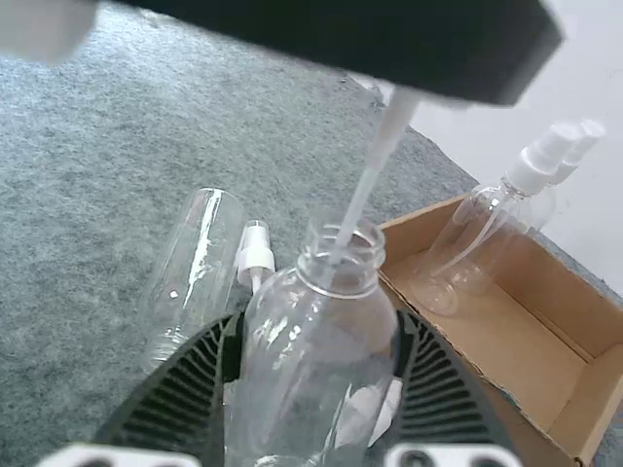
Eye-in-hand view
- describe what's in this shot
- A gripper with black ribbed fingers is around a clear bottle with a thin tube going into its neck, with another clear bottle and a white spray top lying on a grey surface and an open cardboard box holding clear spray bottles on the right.
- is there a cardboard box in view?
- Yes, there's an open brown cardboard box on the right.
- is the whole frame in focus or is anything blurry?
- No, the dark object across the top is blurred, while the items further down are fairly clear.
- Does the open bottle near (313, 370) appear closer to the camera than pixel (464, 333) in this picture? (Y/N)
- Y
